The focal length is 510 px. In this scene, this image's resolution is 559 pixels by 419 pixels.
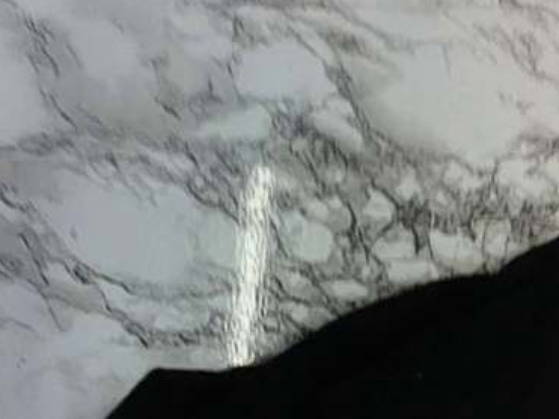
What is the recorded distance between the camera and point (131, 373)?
226mm

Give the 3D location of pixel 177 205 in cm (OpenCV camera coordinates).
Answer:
(-5.1, -0.2, 25.0)

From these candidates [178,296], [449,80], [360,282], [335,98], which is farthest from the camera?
[449,80]

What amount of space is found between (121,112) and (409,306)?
0.603 feet

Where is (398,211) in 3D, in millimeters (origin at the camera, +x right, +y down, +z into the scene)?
(67, 1, 283)

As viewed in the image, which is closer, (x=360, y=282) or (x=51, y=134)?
(x=51, y=134)

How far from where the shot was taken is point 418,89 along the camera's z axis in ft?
1.008

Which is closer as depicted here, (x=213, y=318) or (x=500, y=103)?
(x=213, y=318)

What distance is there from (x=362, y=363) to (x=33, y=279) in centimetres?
16.6

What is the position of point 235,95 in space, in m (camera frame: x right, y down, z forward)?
(-0.024, -0.061, 0.272)

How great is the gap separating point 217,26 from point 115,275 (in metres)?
0.147

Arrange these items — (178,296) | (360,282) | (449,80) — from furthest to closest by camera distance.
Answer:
1. (449,80)
2. (360,282)
3. (178,296)

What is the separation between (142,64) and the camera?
262 millimetres

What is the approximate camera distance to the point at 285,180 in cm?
26.9

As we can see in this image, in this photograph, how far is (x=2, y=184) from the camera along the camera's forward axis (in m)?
0.229

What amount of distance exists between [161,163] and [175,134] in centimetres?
1.7

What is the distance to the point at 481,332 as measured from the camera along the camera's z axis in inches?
10.21

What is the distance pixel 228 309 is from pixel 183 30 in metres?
0.154

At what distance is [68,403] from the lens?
21.4 centimetres

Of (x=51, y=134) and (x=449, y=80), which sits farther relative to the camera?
(x=449, y=80)

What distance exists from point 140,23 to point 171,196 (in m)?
0.101

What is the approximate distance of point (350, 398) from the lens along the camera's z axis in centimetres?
23.5

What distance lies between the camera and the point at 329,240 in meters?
0.268
